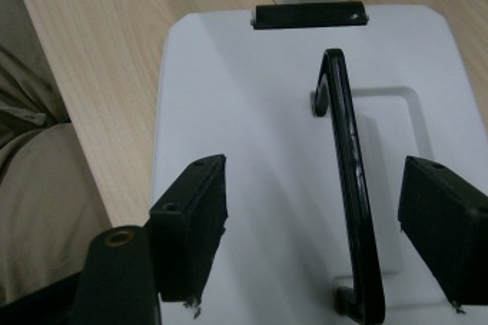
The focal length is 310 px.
nearer to lens (the black handle / the white lid): the black handle
the black latch overall length: 68 millimetres
the black latch camera range: 188 millimetres
